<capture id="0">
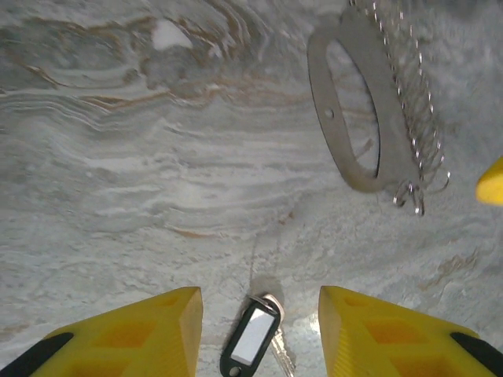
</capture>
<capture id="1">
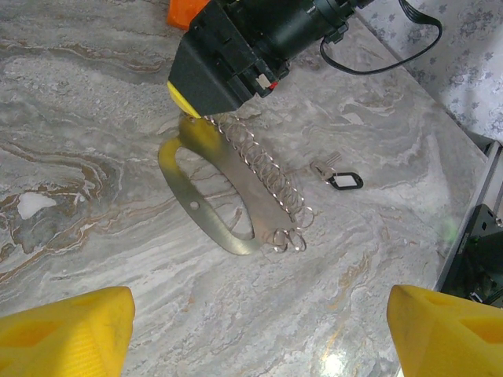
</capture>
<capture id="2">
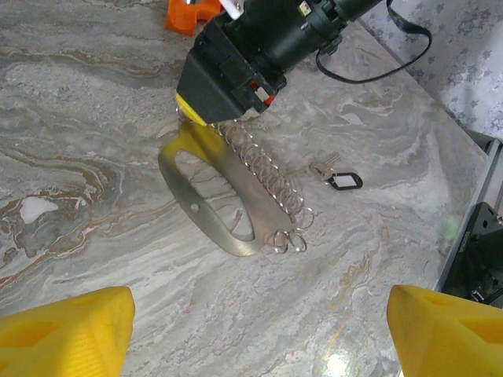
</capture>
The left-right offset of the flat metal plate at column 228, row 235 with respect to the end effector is 26 millimeters left.
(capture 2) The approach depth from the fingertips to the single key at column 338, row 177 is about 252 millimeters.
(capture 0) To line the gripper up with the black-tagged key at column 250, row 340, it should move 4 millimeters left and 83 millimeters down.
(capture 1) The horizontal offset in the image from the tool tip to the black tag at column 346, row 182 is 98 millimeters right.
